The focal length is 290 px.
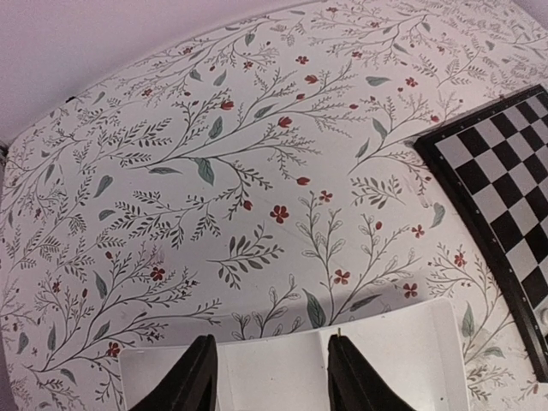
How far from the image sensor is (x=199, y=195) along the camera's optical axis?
0.282 metres

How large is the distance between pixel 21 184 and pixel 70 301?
0.222m

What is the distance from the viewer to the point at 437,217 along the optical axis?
0.805ft

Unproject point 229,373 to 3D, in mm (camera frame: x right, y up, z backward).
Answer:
(-35, -142, -210)

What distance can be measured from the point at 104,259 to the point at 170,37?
356 mm

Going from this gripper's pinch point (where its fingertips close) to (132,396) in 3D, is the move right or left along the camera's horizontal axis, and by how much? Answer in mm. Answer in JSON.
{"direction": "left", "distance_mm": 114}

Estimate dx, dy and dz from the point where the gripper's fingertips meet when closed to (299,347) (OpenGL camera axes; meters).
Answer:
(0.022, -0.065, -0.121)

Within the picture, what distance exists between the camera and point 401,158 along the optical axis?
0.274 meters

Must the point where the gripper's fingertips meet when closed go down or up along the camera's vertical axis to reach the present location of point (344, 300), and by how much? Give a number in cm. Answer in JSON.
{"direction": "down", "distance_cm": 3.0}

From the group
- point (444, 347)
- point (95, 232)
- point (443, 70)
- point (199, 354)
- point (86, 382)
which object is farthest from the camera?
point (443, 70)

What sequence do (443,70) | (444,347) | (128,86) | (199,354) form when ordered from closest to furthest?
1. (199,354)
2. (444,347)
3. (443,70)
4. (128,86)

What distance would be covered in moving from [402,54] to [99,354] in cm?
50.6

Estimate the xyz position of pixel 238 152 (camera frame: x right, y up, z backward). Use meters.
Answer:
(-0.034, 0.050, -0.297)

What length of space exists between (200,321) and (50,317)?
0.187 meters

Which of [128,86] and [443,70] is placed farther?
[128,86]

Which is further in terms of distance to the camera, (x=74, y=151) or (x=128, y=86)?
(x=128, y=86)

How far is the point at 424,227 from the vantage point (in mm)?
243

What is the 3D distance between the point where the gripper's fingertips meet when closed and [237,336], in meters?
0.148

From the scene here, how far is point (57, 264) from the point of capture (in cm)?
26.9

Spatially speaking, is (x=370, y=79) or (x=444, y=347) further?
(x=370, y=79)

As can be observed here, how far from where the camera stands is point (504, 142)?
0.819 ft

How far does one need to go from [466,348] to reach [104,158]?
1.429ft

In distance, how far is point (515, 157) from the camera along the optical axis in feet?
0.791

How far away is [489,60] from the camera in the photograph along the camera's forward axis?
32.5cm

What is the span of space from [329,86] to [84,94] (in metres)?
0.376

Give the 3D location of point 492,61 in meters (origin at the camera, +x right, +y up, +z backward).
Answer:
(0.341, 0.216, -0.324)

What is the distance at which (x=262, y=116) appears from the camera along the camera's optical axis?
313 millimetres
